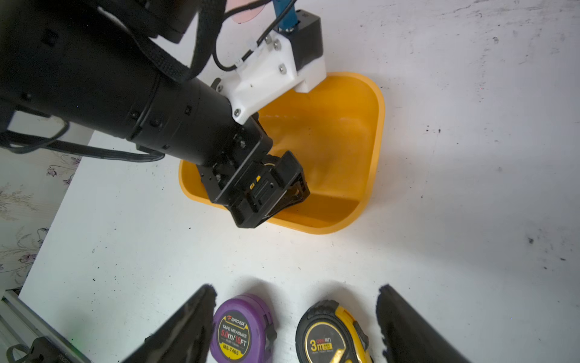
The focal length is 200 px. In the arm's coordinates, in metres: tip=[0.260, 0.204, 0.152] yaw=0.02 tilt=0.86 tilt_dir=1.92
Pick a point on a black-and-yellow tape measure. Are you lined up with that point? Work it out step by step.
Black-and-yellow tape measure: pixel (331, 338)
Spot straight below the gripper: (340, 274)
Offset right in the image ~ -0.006 m
Offset up in the image ~ -0.047 m
Image right, in the arm's axes = (cos(yaw), sin(yaw)) = (cos(0.02), sin(0.02)) = (1.000, 0.020)
Image up, in the arm's axes = (-sin(yaw), cos(yaw)) = (-0.020, 1.000)
Move = offset right * image right + offset up * image up = -0.006 * (1.000, 0.020) + (-0.047) * (-0.020, 1.000) = (-0.005, -0.047) m
New position = tip + move = (0.260, 0.204) + (-0.005, -0.047) = (0.255, 0.157) m
Distance to move = sqrt((-0.005)**2 + (-0.047)**2) = 0.047 m
Lined up (within 0.02 m)? 0.047 >= 0.02, so no
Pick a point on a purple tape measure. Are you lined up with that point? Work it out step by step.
Purple tape measure: pixel (244, 333)
Spot straight below the gripper: (340, 274)
Offset right in the image ~ -0.096 m
Offset up in the image ~ -0.054 m
Image right, in the arm's axes = (cos(yaw), sin(yaw)) = (cos(0.02), sin(0.02)) = (1.000, 0.020)
Image up, in the arm's axes = (-sin(yaw), cos(yaw)) = (-0.020, 1.000)
Move = offset right * image right + offset up * image up = -0.096 * (1.000, 0.020) + (-0.054) * (-0.020, 1.000) = (-0.095, -0.056) m
New position = tip + move = (0.260, 0.204) + (-0.095, -0.056) = (0.165, 0.148) m
Distance to move = sqrt((-0.095)**2 + (-0.056)**2) = 0.110 m
Lined up (within 0.02 m)? 0.110 >= 0.02, so no
